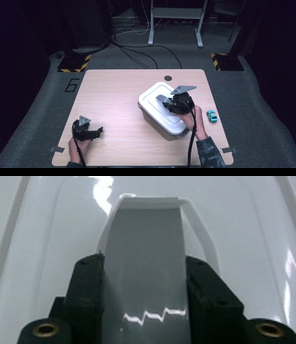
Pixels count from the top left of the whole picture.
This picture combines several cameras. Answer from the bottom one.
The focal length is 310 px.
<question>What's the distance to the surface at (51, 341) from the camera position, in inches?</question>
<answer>The surface at (51, 341) sits about 2.5 inches away.</answer>
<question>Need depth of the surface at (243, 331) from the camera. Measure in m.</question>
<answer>Maybe 0.073 meters.</answer>
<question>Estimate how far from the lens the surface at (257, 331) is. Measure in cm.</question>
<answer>Roughly 7.3 centimeters.</answer>
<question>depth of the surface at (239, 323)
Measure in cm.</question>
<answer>It's about 7.7 centimeters away.</answer>
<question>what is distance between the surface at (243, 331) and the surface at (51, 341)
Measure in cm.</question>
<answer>The distance is about 4.3 centimeters.</answer>
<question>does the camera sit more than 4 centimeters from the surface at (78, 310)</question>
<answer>Yes.</answer>
